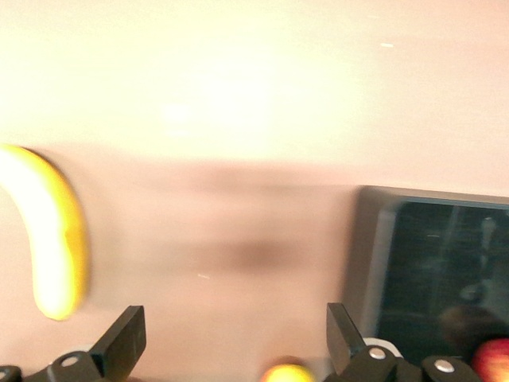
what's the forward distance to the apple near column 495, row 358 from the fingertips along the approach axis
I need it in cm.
About 15.6cm.
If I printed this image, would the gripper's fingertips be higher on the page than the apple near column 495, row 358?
Yes.
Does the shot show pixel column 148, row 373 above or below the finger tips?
Below.
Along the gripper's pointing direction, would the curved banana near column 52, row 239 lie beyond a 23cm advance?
No.
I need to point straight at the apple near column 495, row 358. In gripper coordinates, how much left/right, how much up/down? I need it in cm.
Right: 26.6cm; down: 12.8cm.
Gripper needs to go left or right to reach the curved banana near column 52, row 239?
Left.
